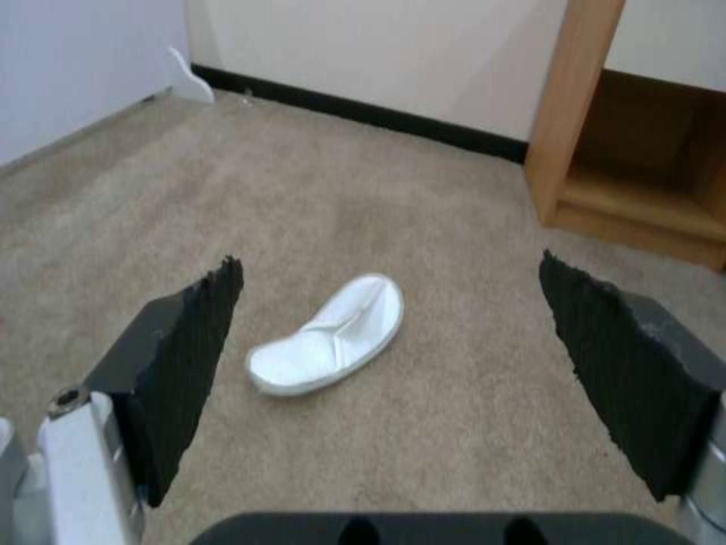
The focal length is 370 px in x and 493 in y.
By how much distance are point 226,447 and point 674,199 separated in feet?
3.51

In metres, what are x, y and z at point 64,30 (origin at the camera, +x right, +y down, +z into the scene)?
(-0.653, -0.398, 0.805)

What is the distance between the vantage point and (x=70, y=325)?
0.52 meters

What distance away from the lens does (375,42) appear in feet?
3.56

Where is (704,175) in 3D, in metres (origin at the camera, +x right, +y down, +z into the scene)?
(0.832, -0.177, 0.890)

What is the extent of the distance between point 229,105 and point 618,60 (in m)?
1.02

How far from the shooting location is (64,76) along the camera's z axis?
82.0 cm

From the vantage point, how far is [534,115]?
107.4cm

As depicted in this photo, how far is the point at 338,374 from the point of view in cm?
49.7

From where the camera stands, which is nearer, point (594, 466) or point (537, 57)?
point (594, 466)

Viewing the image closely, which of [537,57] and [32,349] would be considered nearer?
[32,349]

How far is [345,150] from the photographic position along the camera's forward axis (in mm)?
1031

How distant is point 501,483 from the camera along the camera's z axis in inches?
17.32

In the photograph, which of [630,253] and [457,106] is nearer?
[630,253]

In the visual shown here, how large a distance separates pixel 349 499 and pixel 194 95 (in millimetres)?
1086

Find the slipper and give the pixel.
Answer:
(329, 337)

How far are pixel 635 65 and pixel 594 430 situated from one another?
21.44 inches

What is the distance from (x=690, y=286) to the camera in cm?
77.3
